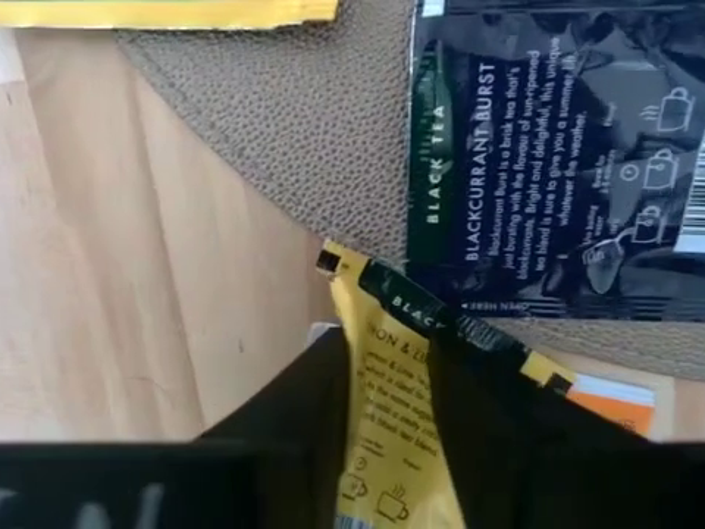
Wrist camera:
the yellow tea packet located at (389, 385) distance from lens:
101 mm
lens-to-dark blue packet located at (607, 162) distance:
89 mm
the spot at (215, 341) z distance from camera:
112 mm
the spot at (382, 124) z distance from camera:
96 mm
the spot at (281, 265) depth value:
106 mm
